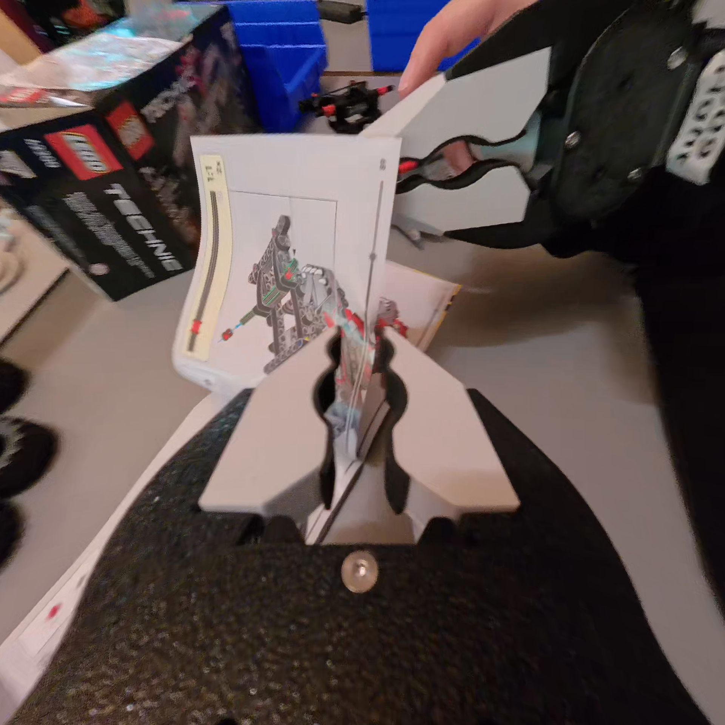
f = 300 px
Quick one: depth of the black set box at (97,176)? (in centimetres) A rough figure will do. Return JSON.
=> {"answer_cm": 23}
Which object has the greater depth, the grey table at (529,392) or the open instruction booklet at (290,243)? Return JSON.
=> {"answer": "grey table"}
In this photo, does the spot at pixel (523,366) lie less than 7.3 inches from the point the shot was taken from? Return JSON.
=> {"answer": false}
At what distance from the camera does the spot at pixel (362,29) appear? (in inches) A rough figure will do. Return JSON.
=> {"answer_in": 28}
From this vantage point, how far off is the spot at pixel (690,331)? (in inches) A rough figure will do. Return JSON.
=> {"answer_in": 9}
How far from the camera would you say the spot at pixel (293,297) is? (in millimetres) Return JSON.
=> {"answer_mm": 164}
